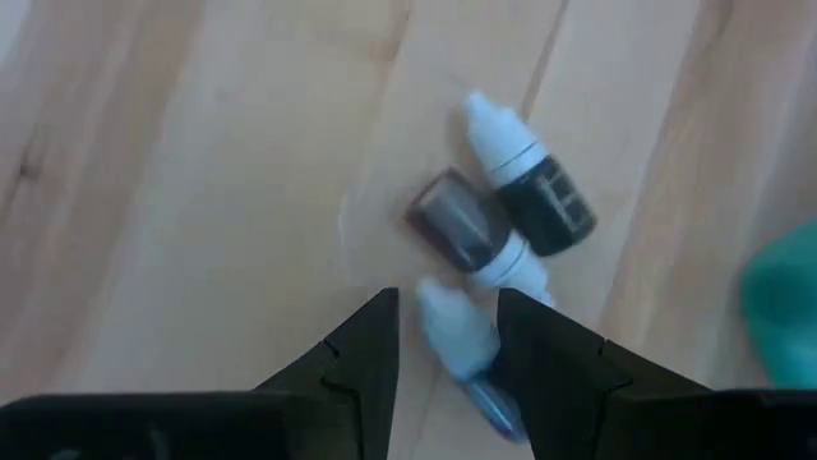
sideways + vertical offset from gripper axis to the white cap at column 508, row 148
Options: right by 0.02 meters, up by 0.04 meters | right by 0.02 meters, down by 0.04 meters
right by 0.02 meters, up by 0.04 meters
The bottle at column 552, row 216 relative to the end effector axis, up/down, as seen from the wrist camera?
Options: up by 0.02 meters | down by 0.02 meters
up by 0.02 meters
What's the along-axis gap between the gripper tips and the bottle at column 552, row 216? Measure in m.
0.01 meters
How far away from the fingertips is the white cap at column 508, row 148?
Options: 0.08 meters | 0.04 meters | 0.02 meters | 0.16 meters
0.04 meters
